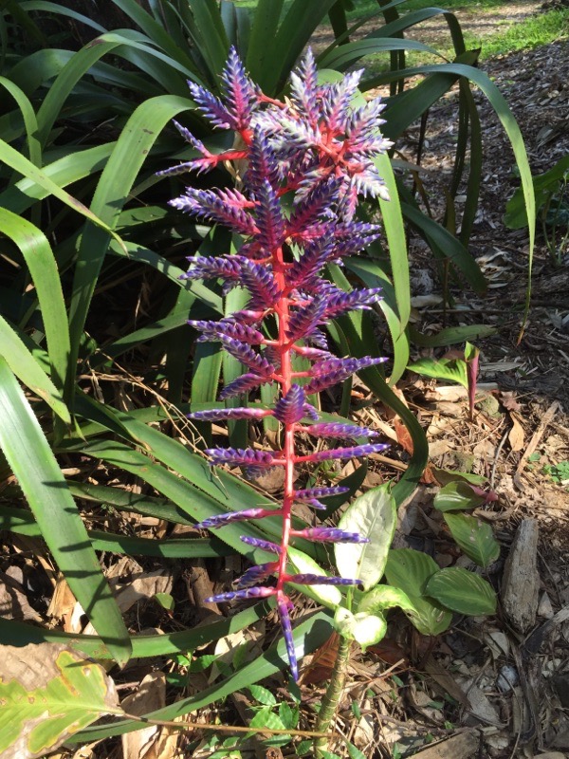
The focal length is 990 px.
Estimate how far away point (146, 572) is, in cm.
114.9
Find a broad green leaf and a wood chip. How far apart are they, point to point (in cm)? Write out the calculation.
Broad green leaf: at (112, 206), depth ≈ 100.0 cm
Wood chip: at (522, 578), depth ≈ 111.2 cm
Difference in the image plane ≈ 59.3 cm
Depth difference = 111.2 − 100.0 = 11.2 cm
Straight-line distance = √(difference in the image plane² + depth difference²) = √(59.3² + 11.2²) = 60.3 cm
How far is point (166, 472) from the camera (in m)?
1.026
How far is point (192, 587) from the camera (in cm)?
112.9
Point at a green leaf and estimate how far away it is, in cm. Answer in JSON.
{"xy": [231, 683], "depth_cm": 95.2}
